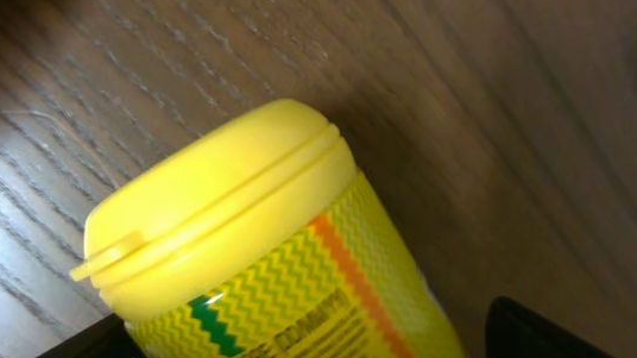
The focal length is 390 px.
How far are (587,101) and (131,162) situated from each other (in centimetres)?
14.5

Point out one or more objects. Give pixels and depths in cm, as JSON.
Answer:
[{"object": "tube", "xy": [260, 250], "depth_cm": 5.9}]

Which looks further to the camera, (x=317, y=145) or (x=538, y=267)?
(x=538, y=267)

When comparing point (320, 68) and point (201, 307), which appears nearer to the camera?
point (201, 307)

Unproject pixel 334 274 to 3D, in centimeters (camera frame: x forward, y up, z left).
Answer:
(6.1, -1.5, -0.3)

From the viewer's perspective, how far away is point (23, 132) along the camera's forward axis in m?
0.101

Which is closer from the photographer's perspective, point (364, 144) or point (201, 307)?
point (201, 307)

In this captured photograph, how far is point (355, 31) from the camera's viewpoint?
0.374ft

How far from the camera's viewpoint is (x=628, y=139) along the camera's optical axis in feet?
0.435

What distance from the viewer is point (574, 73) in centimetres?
12.7

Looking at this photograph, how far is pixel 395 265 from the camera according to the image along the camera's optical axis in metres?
0.068

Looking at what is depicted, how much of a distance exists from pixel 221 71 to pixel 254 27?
0.051 feet

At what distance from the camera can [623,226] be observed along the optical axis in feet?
0.443

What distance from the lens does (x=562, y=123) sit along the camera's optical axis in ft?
0.419

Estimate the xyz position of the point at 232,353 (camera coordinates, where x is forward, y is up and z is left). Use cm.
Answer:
(6.1, -2.8, 1.4)

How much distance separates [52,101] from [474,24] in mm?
123

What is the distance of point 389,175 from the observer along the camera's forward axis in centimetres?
11.9

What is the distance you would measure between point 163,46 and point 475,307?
125 mm
